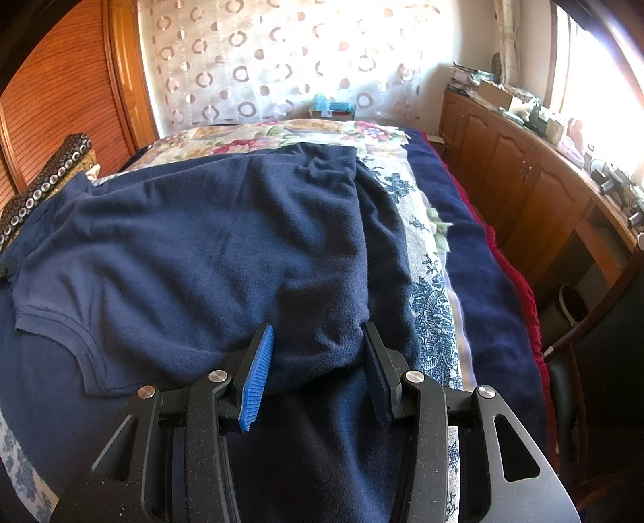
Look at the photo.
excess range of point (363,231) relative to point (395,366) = 8.0 centimetres.
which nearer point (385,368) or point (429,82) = Point (385,368).
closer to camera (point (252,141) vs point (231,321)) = Point (231,321).
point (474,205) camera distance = 128.6 centimetres.
